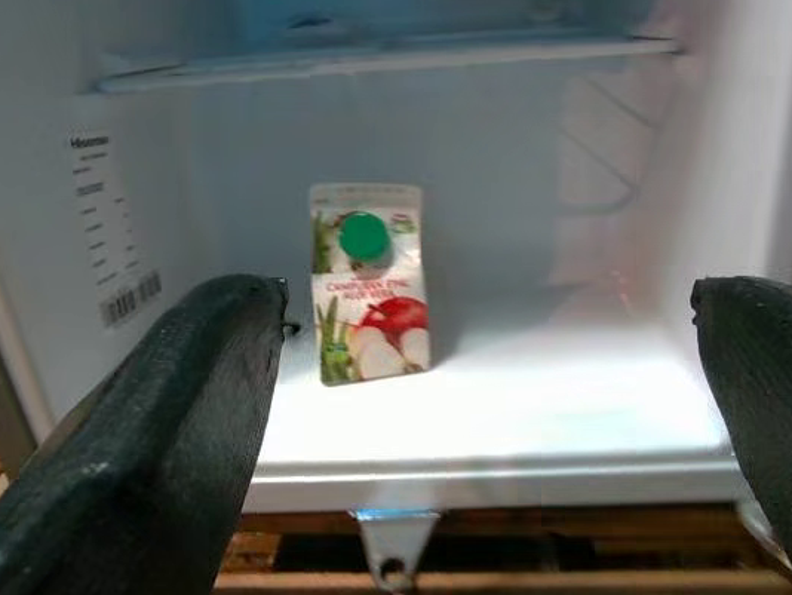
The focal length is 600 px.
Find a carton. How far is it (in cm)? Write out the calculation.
Pixel: (365, 281)
Opposite edges: (362, 183), (374, 378)
Size in the image = √((374 − 362)² + (378 − 183)²) = 195 px
True size ≈ 12.0 cm
Depth = focal length × true size / size in the image = 600 × 12.0 / 195 = 36.9 cm
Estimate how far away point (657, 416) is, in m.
0.31
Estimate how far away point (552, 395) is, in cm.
34.0
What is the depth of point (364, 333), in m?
0.36
